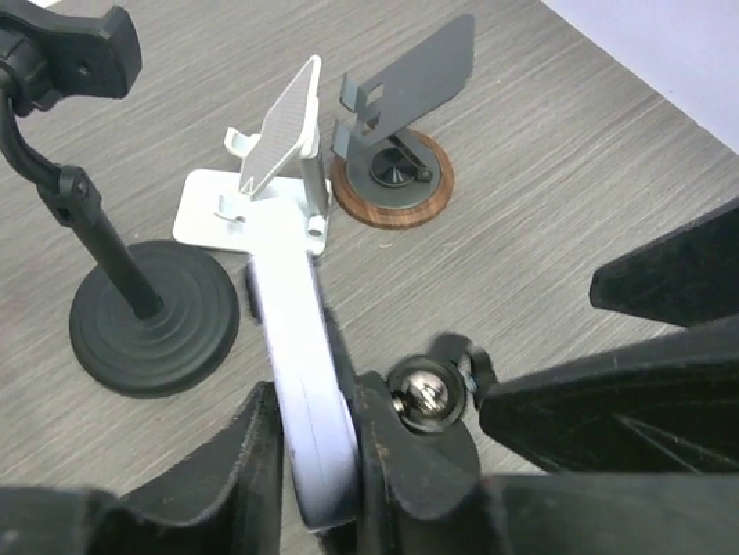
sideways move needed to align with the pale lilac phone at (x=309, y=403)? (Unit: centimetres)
left 0.1
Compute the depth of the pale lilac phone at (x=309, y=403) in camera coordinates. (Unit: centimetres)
10.3
